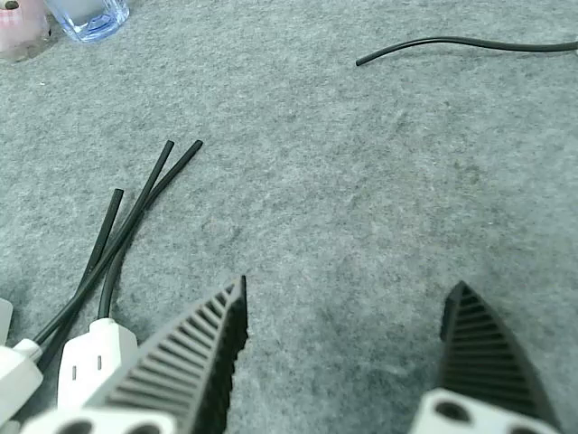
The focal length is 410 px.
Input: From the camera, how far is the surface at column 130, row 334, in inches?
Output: around 7.3 inches
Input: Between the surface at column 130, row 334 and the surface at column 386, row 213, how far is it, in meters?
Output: around 0.132 meters
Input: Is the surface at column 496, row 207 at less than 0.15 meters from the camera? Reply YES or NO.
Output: NO
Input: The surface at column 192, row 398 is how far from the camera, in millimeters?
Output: around 80 millimeters
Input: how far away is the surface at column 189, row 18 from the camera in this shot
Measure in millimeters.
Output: around 328 millimeters
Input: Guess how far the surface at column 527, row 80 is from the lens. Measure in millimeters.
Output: around 224 millimeters
